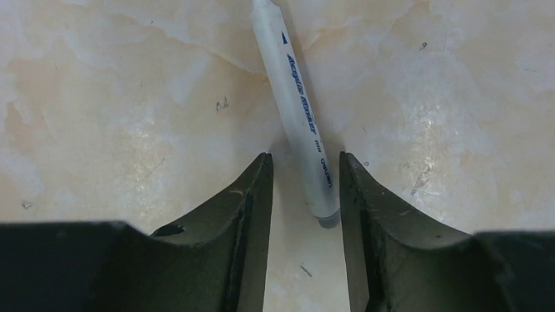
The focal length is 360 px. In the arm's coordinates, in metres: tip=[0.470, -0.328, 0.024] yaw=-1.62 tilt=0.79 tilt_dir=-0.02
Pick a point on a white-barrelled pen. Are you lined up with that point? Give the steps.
White-barrelled pen: at (301, 131)
Where the gripper would land, going straight down: (306, 161)
Offset right in the image ≈ -0.003 m
Offset up in the image ≈ 0.013 m
Image right, in the arm's axes = (cos(yaw), sin(yaw)) = (cos(-1.62), sin(-1.62)) = (-0.049, -0.999)
Image up, in the arm's axes = (-sin(yaw), cos(yaw)) = (0.999, -0.049)
Move = offset right × image right + offset up × image up = -0.003 × (-0.049, -0.999) + 0.013 × (0.999, -0.049) = (0.013, 0.002) m
New position = tip + move = (0.470, -0.328) + (0.013, 0.002) = (0.483, -0.326) m
Length of the move = √(0.013² + 0.002²) = 0.013 m
Lined up (within 0.02 m)? 0.013 < 0.02, so yes
